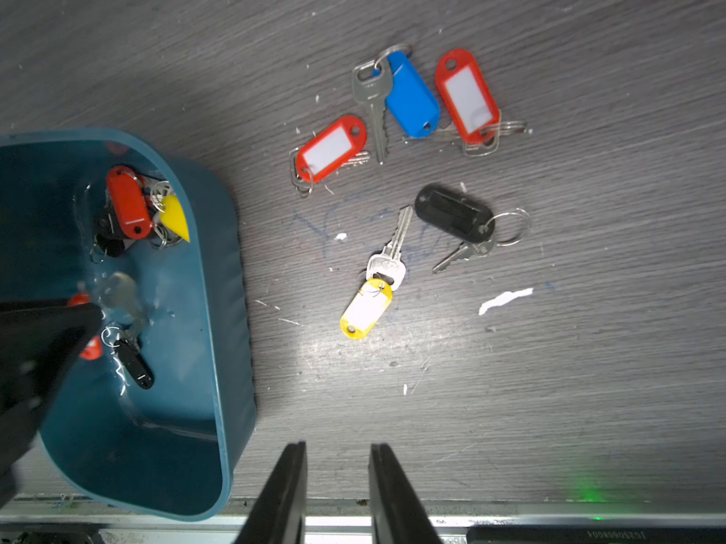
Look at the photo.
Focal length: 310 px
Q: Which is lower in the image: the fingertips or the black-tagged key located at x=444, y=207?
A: The fingertips are lower in the image.
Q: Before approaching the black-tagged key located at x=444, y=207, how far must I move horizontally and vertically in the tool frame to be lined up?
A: The gripper should go 58 mm right and 40 mm up.
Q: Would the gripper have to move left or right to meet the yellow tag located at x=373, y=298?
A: Right.
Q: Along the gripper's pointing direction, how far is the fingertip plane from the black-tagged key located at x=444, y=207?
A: That'd be 126 mm.
